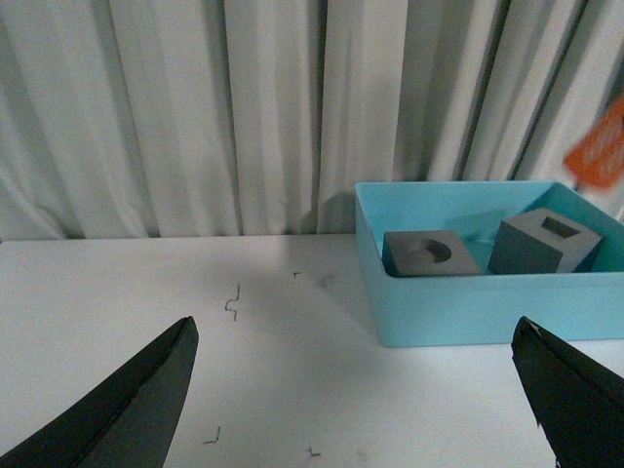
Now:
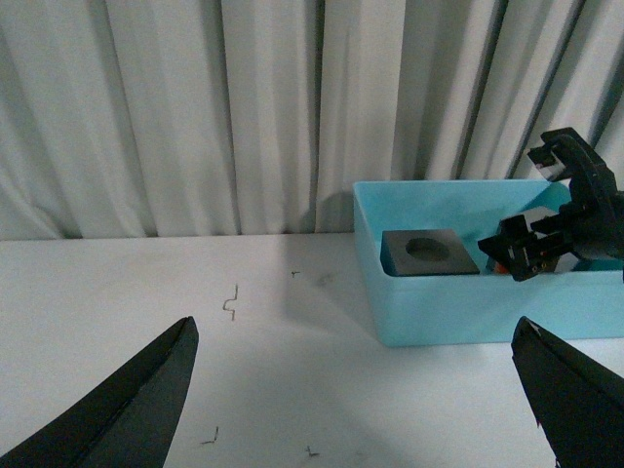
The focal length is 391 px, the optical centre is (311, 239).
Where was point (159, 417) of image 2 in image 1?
on the gripper
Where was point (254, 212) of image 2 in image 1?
[256, 212]
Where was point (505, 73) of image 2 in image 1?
[507, 75]
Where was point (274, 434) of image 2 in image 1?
[275, 434]
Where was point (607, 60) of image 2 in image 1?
[609, 63]
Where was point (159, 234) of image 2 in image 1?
[161, 234]
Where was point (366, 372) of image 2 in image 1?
[367, 373]
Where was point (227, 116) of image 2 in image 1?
[229, 116]
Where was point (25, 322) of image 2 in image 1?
[27, 321]
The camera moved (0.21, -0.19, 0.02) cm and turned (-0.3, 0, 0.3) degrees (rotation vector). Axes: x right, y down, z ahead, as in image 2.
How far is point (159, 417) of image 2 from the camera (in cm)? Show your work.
In image 1: it moves with the camera, so can't triangulate
Depth: about 8.1 cm
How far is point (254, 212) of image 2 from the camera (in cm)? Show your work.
In image 1: (256, 212)
Lens distortion: small
Corrected for the turn = (256, 212) rotated by (0.3, 0, -0.3) degrees = (256, 210)
Parallax in x = 256 - 254 = 2 px, too small to triangulate
Depth: about 61.5 cm
